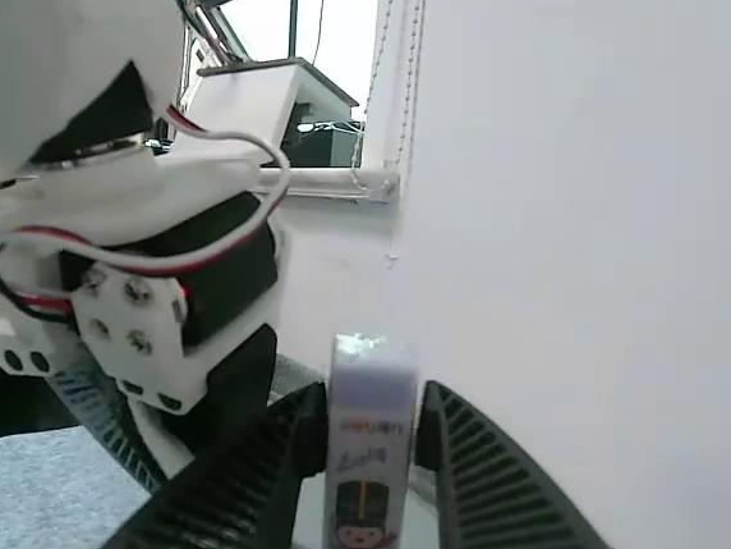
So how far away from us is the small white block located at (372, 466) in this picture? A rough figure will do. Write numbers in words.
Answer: twelve centimetres
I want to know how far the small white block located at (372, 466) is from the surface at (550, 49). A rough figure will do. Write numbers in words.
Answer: forty-three centimetres
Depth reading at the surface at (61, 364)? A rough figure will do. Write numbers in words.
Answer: fourteen centimetres
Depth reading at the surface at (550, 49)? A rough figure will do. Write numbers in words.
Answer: forty-six centimetres
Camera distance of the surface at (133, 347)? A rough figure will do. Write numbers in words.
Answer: twelve centimetres
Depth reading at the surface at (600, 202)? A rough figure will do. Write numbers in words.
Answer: forty-three centimetres
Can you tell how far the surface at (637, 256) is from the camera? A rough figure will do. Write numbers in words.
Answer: forty centimetres
